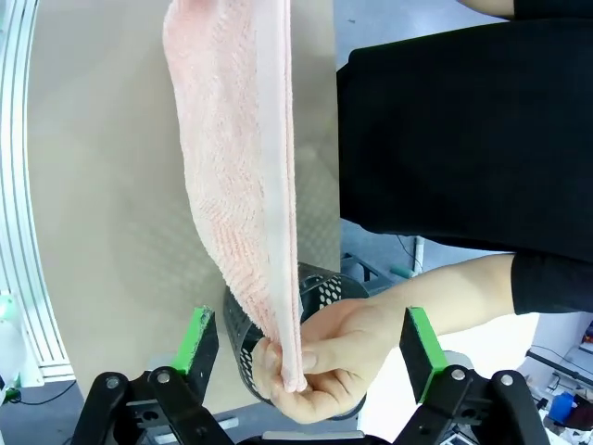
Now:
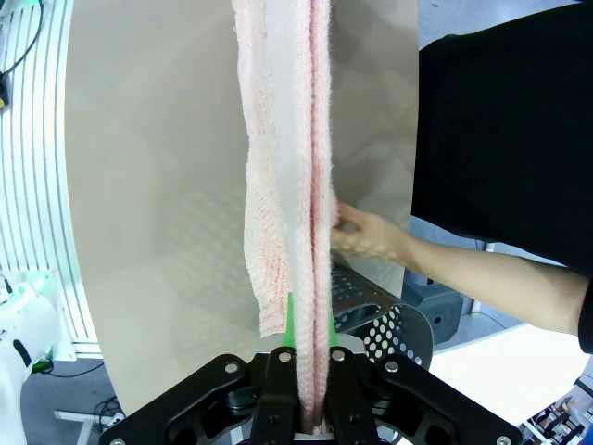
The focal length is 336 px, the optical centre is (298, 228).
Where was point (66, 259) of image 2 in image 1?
[27, 282]
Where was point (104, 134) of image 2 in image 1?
[64, 155]
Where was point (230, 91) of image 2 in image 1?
[175, 111]
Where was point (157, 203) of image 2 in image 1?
[115, 216]
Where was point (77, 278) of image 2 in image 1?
[39, 298]
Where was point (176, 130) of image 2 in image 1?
[129, 148]
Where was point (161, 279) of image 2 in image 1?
[123, 287]
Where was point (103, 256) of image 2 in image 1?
[67, 270]
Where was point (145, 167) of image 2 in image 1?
[102, 183]
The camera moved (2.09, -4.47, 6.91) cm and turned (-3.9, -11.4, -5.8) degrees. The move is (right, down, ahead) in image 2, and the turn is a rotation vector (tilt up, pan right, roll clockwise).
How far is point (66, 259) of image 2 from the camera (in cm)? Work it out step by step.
Match in image 1: (27, 282)
Lens distortion: too large to triangulate
Depth ~ 60.5 cm
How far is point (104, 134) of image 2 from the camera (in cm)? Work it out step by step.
Match in image 1: (64, 155)
Lens distortion: too large to triangulate
Depth ~ 44.5 cm
